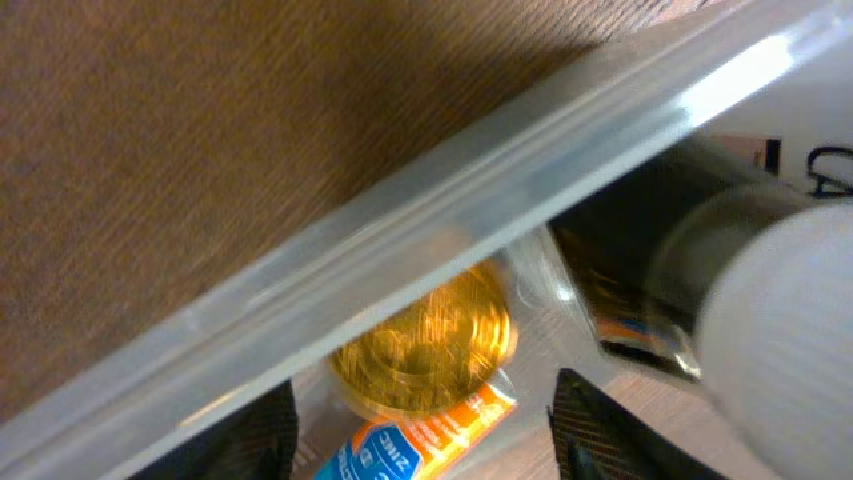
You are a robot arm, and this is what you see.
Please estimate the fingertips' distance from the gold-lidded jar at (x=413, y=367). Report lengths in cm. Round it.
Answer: 5 centimetres
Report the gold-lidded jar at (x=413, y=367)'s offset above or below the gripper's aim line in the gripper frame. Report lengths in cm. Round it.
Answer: down: 3 centimetres
